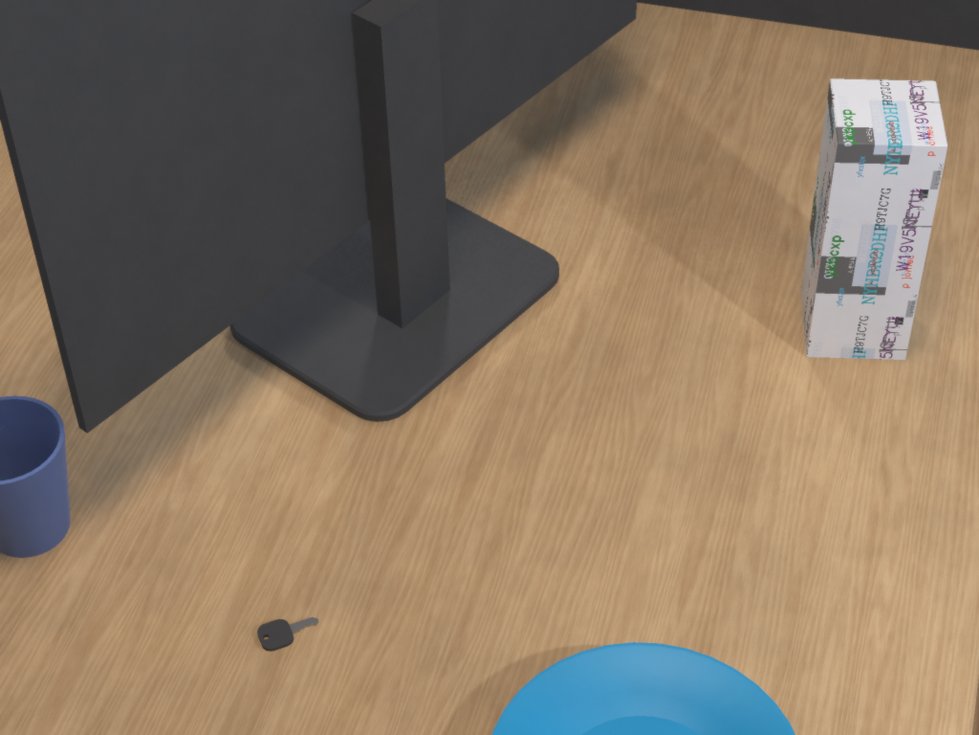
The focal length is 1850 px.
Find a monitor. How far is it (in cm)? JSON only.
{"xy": [271, 172], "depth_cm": 121.7}
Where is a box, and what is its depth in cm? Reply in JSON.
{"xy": [871, 216], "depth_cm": 127.1}
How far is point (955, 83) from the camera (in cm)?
160.3
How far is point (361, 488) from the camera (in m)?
1.287
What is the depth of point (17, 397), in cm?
123.3
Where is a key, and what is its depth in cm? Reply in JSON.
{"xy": [281, 633], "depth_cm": 119.7}
